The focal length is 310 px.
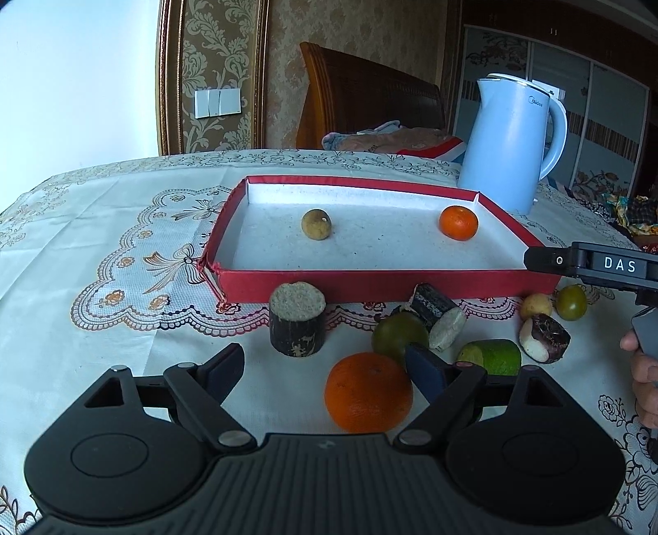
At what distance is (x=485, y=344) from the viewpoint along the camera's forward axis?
0.16 m

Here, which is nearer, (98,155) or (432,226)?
(432,226)

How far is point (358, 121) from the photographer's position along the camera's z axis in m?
1.35

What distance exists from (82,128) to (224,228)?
2.472 feet

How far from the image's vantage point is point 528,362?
0.18 m

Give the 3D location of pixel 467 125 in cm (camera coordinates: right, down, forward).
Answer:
(169.4, -176.9, 309.9)

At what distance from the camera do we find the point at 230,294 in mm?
206

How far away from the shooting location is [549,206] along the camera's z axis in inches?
21.19

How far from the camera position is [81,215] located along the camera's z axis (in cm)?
32.0

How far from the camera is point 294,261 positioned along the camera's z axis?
0.27m

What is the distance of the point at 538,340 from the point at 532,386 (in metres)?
0.13

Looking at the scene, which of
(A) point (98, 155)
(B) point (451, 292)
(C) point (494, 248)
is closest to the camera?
(B) point (451, 292)

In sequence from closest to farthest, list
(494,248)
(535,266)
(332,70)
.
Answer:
(535,266), (494,248), (332,70)

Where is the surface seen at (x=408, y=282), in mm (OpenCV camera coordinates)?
(60, 6, 218)

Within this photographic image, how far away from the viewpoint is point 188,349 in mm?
176

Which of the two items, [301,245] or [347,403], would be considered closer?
[347,403]

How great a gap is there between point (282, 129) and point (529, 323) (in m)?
1.22

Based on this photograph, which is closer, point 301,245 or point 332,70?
point 301,245

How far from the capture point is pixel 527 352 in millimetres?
186

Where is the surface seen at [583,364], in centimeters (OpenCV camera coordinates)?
(21.2, 7.4, 17.8)

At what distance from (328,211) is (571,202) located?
734mm

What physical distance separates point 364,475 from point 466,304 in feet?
0.71

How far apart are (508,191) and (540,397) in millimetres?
470
